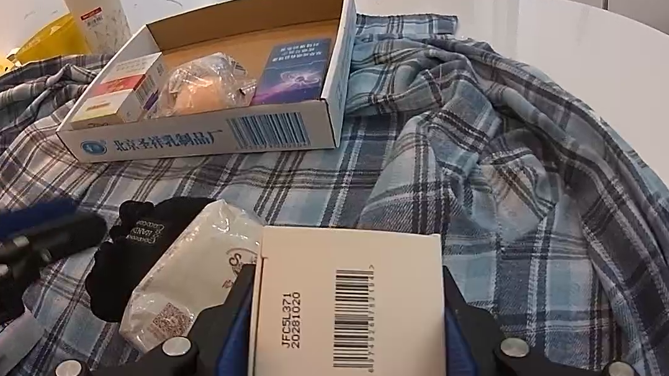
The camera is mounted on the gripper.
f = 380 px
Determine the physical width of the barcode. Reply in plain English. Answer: The span of the barcode from edge to edge is 1.0 centimeters.
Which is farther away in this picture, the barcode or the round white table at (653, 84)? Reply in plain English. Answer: Of the barcode and the round white table, the one with the larger depth is the round white table.
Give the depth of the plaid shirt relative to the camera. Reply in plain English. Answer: The distance between the lens and the plaid shirt is 18.1 centimeters.
